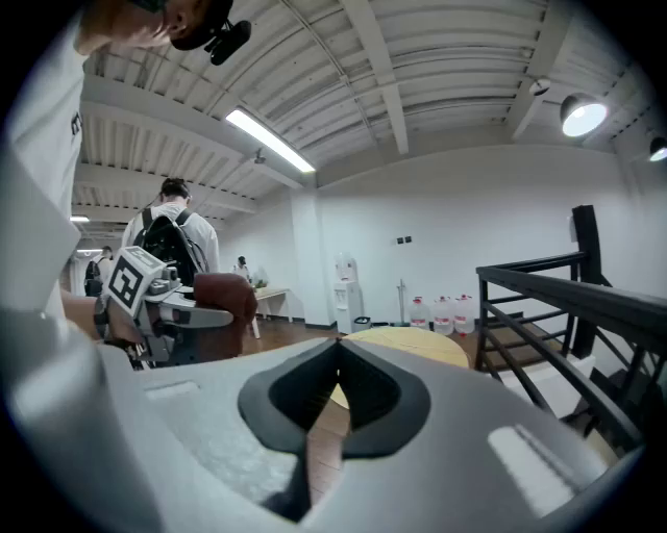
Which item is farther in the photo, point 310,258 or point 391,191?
point 310,258

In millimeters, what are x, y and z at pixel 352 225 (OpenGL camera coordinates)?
(248, 578, -2313)

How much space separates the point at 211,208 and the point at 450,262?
4637 mm

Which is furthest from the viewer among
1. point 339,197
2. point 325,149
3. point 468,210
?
point 339,197

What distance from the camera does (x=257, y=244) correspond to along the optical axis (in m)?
3.352

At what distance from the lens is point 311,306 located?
103.51 inches

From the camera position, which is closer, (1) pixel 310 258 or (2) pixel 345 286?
(2) pixel 345 286

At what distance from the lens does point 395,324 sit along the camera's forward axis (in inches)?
82.30

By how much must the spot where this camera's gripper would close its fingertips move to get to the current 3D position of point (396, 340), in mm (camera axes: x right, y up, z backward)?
(261, -272, -496)

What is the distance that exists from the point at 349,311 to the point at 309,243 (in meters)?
1.275

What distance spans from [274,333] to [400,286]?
85.49 inches

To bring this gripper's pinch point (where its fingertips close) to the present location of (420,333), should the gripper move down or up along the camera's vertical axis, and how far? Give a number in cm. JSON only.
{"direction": "down", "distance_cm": 25.8}

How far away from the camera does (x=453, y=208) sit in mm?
1646

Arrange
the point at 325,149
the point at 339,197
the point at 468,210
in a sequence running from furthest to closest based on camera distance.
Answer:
the point at 339,197 → the point at 325,149 → the point at 468,210

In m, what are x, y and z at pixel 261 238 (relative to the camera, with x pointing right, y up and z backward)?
(-1.671, 0.556, -3.291)

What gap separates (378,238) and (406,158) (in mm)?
1207

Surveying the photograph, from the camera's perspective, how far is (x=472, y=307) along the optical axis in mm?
1503

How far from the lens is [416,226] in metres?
1.902

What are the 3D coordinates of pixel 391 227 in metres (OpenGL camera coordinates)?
(0.753, 0.499, -2.061)

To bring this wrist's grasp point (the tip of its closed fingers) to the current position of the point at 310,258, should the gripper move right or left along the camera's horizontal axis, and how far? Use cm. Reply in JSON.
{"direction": "left", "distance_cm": 42.6}

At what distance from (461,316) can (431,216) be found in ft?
4.267

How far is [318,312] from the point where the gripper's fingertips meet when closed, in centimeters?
258.8

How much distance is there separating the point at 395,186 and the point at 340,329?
220.4 cm

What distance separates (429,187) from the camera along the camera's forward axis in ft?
5.772

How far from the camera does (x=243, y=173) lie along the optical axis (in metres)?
2.139

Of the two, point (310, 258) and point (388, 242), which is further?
point (310, 258)

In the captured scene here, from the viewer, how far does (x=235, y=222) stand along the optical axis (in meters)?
3.737
